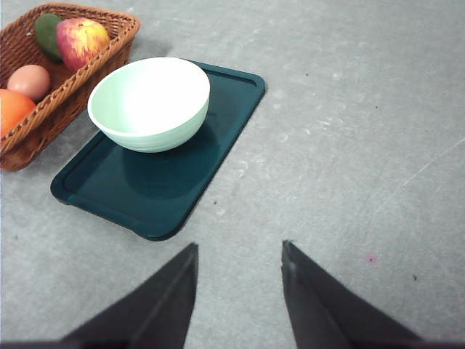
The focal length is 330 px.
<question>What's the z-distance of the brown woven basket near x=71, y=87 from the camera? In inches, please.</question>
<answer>15.3 in</answer>
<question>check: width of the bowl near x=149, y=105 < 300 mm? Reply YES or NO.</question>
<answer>YES</answer>
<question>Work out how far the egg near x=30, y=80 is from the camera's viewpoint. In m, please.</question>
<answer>0.429 m</answer>
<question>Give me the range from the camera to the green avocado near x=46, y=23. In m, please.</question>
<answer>0.472 m</answer>
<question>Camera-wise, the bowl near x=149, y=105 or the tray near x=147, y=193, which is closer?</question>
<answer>the tray</answer>
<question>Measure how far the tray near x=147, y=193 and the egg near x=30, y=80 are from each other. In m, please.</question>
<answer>0.236 m</answer>
